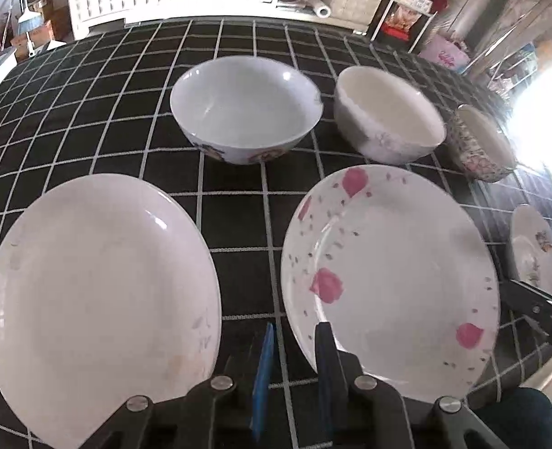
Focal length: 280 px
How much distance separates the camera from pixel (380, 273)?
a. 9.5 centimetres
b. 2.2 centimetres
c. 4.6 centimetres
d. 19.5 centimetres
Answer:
d.
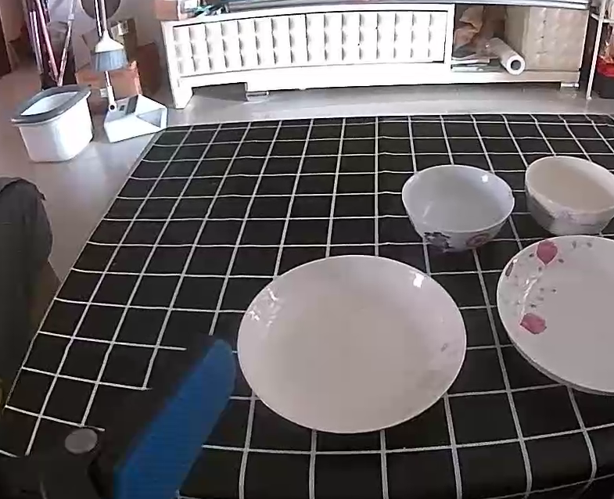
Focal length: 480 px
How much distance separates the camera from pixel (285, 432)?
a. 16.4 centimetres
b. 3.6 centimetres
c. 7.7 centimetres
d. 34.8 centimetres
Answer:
d.
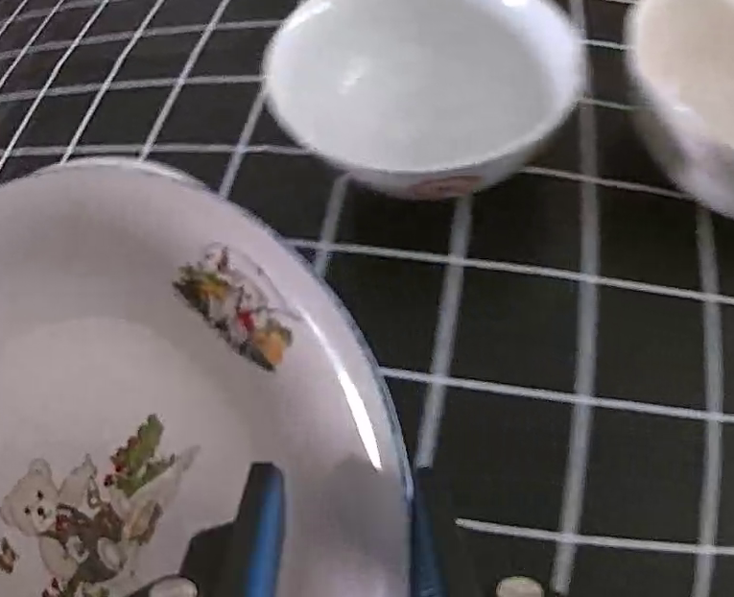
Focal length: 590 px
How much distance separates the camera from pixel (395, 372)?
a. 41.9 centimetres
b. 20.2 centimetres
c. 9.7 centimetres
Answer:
b.
